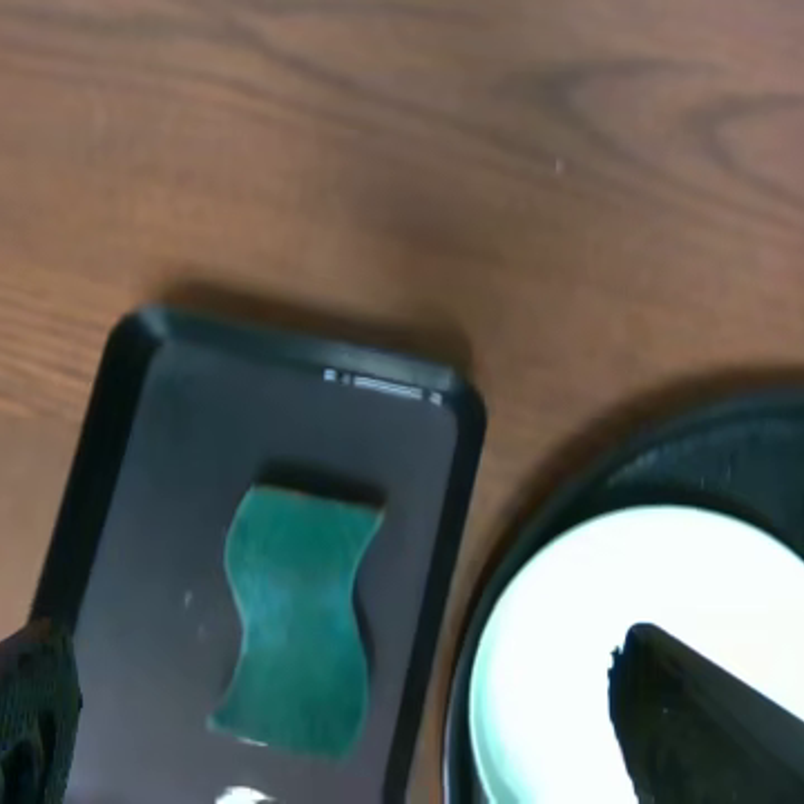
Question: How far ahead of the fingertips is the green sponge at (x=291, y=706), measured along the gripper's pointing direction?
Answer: 6.6 in.

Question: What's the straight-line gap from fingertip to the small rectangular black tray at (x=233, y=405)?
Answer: 11.8 in.

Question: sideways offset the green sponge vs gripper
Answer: Left 0.9 in.

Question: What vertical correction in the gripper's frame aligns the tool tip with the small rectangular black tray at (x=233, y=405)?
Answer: Down 3.9 in.

